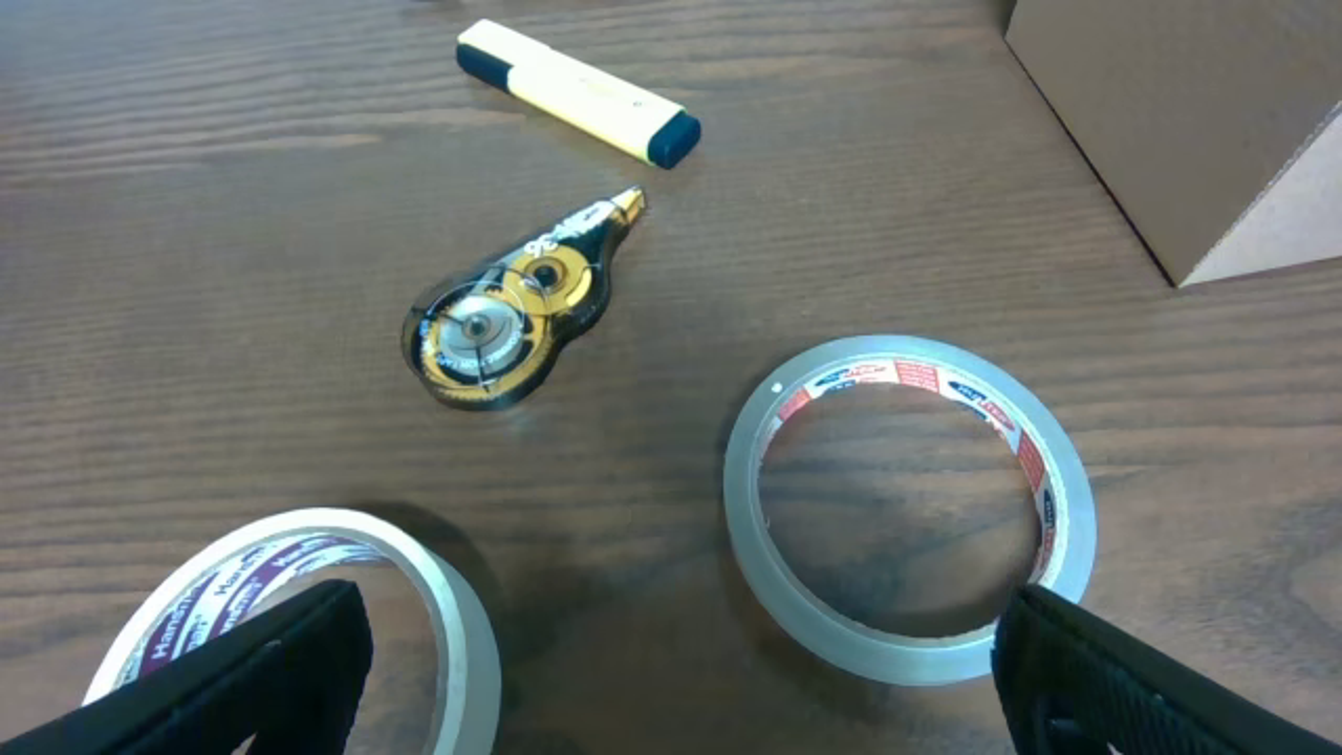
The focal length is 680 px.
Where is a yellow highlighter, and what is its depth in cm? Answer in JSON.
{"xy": [617, 112], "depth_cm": 25.8}
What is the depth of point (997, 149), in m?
0.25
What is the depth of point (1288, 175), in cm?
17.2
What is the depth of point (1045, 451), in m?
0.18
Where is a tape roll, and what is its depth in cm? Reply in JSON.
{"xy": [902, 359], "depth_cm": 20.0}
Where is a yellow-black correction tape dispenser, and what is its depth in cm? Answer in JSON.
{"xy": [491, 324], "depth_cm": 21.5}
